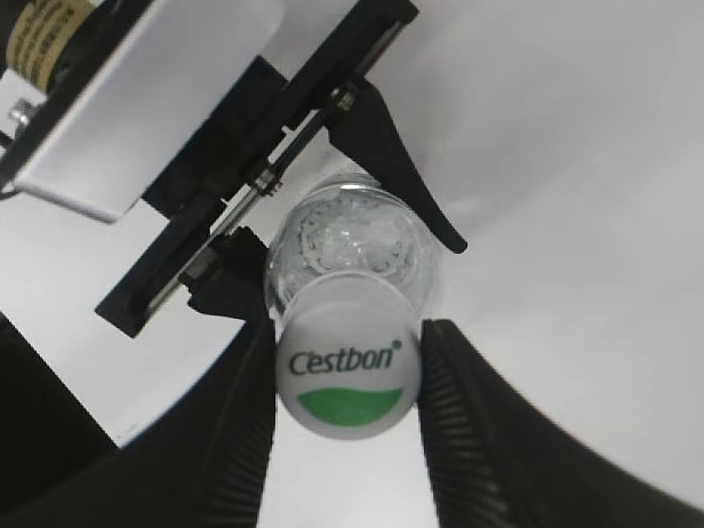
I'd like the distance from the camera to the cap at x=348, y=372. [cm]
11.3cm
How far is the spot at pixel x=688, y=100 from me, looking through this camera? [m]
0.258m
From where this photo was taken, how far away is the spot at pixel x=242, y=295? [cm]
20.4cm
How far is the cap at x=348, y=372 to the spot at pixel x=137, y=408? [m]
0.250m
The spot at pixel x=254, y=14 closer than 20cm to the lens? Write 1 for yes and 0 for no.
1
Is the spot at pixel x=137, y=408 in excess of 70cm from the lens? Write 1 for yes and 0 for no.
0
